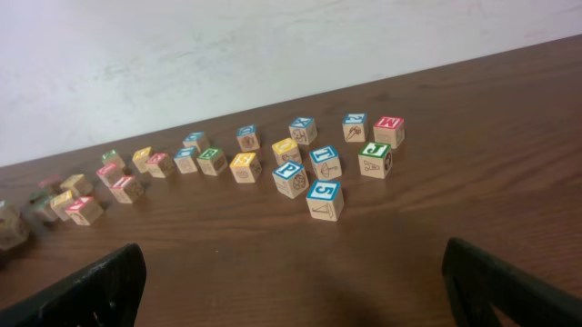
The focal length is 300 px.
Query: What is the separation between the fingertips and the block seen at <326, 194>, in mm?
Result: Around 212 millimetres.
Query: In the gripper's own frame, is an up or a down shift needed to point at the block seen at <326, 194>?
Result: Down.
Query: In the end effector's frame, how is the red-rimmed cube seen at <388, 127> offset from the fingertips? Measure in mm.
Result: 126 millimetres to the right; 45 millimetres down; 290 millimetres forward.
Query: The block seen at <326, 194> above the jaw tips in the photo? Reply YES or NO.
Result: YES.
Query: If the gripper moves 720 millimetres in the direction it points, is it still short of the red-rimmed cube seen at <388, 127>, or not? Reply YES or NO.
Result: NO.
